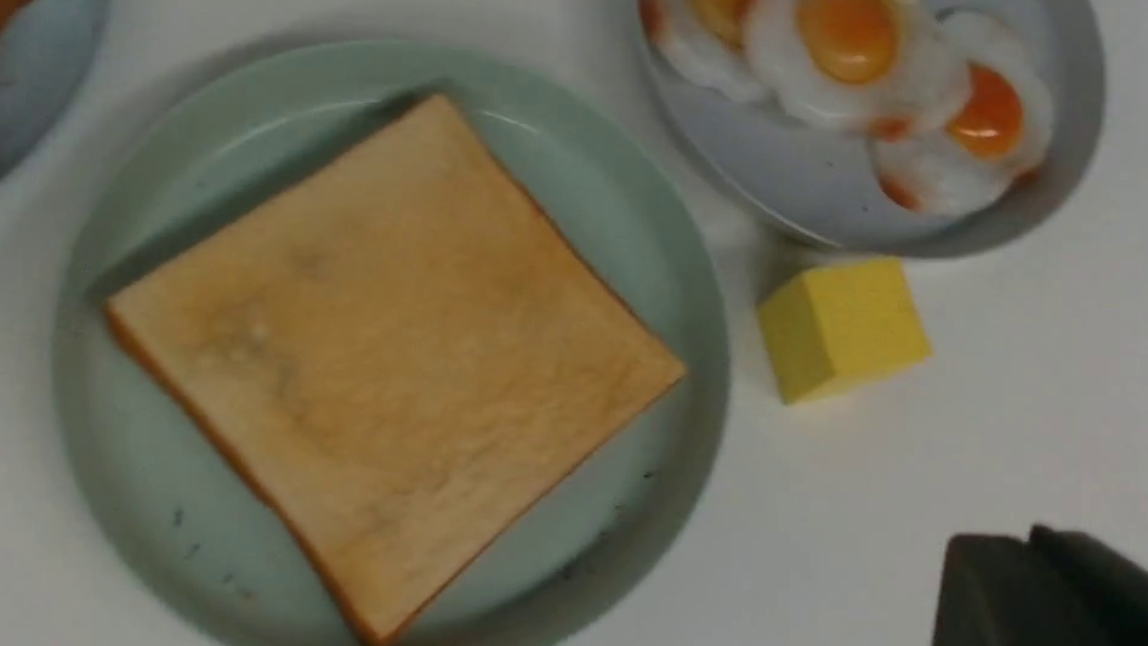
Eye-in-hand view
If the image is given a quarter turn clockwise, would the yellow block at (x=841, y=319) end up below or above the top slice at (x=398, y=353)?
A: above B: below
B: below
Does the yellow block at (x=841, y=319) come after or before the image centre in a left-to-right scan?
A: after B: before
A: after
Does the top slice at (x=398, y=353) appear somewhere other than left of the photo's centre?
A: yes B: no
B: no
